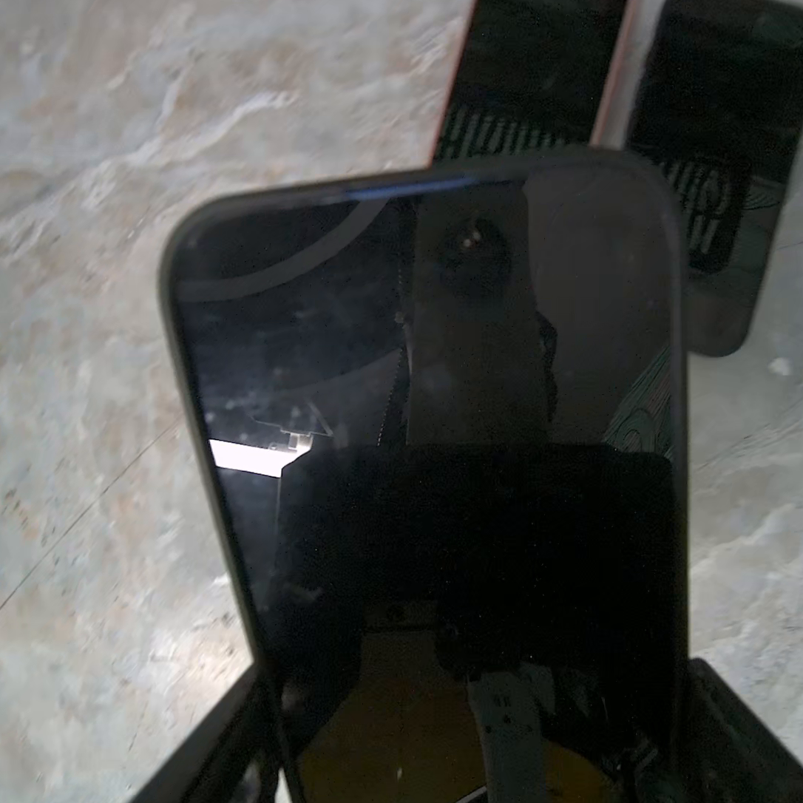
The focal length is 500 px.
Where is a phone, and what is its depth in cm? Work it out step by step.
Pixel: (548, 29)
Endpoints: (463, 47), (611, 87)
Apparent size = sqrt((611 - 463)**2 + (87 - 47)**2) = 153 px
Actual size ~ 7.1 cm
Depth = focal length * actual size / apparent size = 500 * 7.1 / 153 = 23.2 cm
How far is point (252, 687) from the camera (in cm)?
8.3
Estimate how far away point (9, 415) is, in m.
0.25
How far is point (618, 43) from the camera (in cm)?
22.8
